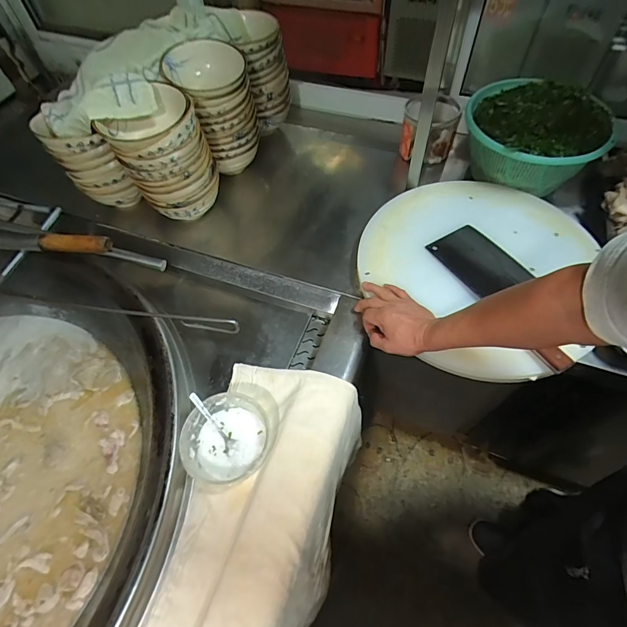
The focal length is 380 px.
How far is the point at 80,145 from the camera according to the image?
28.56 inches

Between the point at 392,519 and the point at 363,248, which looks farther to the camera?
the point at 392,519

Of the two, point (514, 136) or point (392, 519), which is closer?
point (514, 136)

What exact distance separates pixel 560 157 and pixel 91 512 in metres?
1.07

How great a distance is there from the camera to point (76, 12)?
1197 millimetres

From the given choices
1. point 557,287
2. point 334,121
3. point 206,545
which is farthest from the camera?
point 334,121

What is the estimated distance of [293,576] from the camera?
53.0cm

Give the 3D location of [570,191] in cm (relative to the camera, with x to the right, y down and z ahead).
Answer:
(56.5, -26.9, 83.3)

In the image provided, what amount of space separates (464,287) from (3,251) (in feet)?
3.02

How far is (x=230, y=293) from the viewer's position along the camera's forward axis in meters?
0.80

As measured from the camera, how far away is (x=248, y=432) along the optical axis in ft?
2.08

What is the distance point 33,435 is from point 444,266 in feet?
2.84

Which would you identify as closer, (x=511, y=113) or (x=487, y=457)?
(x=511, y=113)

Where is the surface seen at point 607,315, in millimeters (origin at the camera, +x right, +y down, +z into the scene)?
(265, 1, 340)

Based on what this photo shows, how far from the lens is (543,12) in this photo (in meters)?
1.22

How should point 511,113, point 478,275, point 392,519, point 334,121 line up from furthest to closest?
point 392,519
point 334,121
point 511,113
point 478,275

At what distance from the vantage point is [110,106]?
68.8 centimetres

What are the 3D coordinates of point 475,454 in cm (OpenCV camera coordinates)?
(55.5, 48.4, 129.5)

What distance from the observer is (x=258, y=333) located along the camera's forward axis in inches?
29.73

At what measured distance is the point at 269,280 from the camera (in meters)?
0.78

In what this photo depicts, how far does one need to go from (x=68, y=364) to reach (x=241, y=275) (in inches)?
16.80

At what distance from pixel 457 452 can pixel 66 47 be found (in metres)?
1.93

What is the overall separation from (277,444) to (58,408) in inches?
19.68
